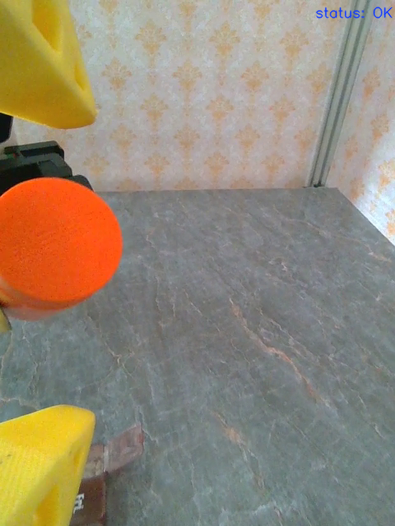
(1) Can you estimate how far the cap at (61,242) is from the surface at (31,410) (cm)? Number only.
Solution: 27.3
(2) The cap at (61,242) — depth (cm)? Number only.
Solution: 12.3
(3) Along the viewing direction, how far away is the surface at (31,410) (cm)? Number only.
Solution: 31.8
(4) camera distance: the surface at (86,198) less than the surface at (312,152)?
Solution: yep
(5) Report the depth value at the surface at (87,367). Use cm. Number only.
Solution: 35.7
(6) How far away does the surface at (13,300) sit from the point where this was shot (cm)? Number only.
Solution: 13.2
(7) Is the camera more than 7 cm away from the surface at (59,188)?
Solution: yep
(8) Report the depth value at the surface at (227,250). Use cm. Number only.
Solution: 54.4
